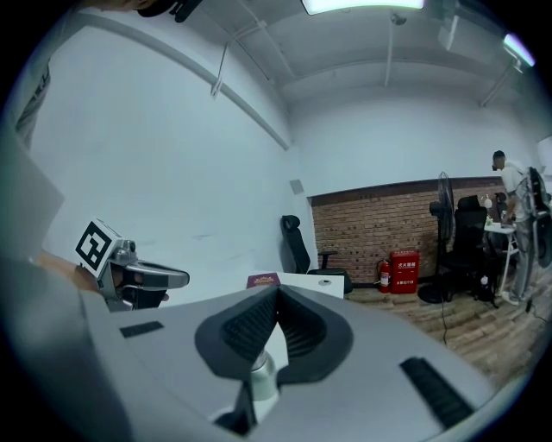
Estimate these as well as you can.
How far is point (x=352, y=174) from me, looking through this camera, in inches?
61.8 in
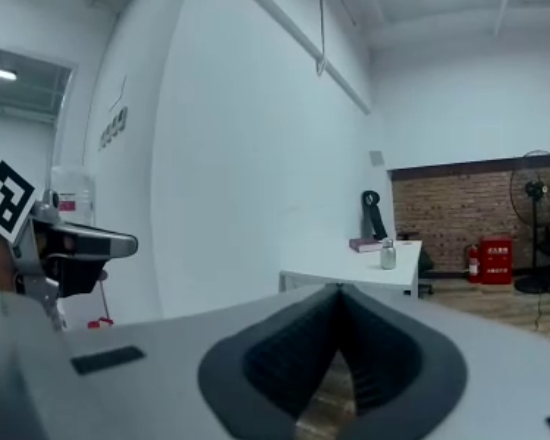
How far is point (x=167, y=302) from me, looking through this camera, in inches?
28.2 in
